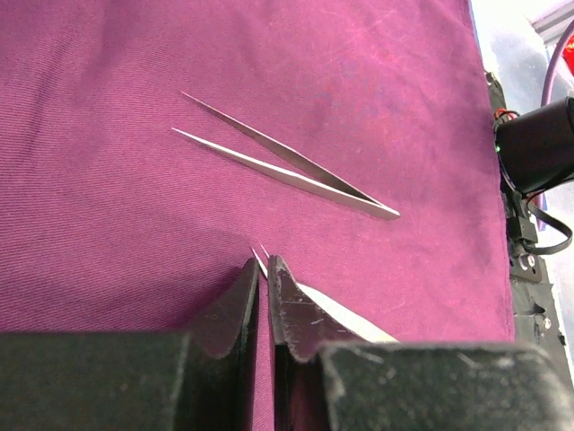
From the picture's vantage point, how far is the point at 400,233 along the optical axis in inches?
8.91

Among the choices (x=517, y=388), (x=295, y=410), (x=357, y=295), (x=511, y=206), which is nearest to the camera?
(x=517, y=388)

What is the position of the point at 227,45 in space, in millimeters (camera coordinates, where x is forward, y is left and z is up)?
(175, 27, 77)

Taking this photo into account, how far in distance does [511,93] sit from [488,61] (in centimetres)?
5.2

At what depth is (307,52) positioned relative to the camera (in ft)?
0.703

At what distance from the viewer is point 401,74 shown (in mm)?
280

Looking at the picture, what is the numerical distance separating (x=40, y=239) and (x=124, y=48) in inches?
3.03

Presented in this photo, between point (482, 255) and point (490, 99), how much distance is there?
0.169 meters

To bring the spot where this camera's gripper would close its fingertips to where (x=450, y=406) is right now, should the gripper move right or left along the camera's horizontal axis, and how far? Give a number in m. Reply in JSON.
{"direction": "right", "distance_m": 0.022}

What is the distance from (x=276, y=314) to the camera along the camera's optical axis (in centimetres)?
9.0

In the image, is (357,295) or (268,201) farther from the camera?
(357,295)

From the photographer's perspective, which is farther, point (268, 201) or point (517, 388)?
point (268, 201)

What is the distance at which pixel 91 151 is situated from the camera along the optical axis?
12.2 cm

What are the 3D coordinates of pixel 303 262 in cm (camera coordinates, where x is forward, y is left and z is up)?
(17.2, -0.7, -2.1)

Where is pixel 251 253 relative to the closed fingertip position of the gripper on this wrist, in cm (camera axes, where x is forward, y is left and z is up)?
(0.6, 0.5, 0.4)

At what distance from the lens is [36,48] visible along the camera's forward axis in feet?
0.386

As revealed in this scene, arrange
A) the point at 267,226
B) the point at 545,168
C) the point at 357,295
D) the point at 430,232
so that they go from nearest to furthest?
1. the point at 267,226
2. the point at 357,295
3. the point at 430,232
4. the point at 545,168

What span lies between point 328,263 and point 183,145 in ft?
0.277

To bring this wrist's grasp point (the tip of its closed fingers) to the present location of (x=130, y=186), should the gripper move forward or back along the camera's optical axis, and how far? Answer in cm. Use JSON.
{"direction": "back", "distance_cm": 2.1}

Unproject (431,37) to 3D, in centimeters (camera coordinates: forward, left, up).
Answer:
(32.8, -12.0, 14.8)

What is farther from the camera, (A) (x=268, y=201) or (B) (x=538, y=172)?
(B) (x=538, y=172)

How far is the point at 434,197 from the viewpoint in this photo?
0.865ft

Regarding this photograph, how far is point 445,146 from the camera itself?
0.292m

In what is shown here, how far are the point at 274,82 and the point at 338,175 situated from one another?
57mm

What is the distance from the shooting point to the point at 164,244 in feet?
0.429

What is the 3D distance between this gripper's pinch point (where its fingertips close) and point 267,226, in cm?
2.1

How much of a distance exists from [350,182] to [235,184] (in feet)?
0.244
